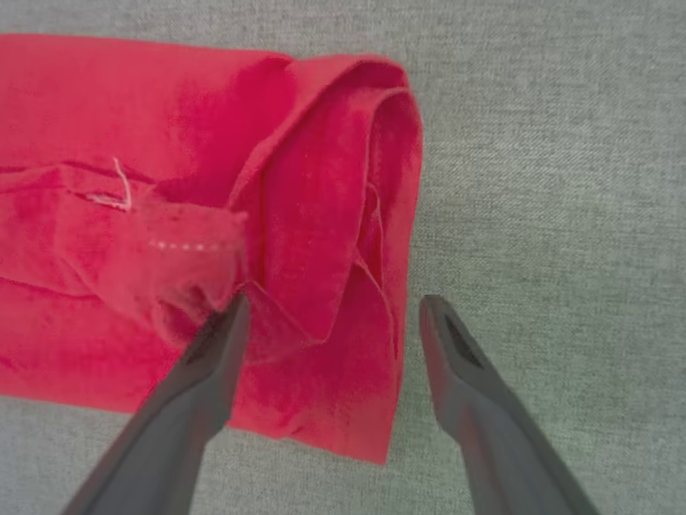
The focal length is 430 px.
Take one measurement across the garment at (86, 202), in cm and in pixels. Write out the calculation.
Physical size ≈ 12.3 cm
Endpoints: (68, 402), (101, 39)
Apparent size = √((101 − 68)² + (402 − 39)²) = 364 px
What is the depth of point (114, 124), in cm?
13.1
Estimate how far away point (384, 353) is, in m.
0.122
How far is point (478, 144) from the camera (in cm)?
12.9
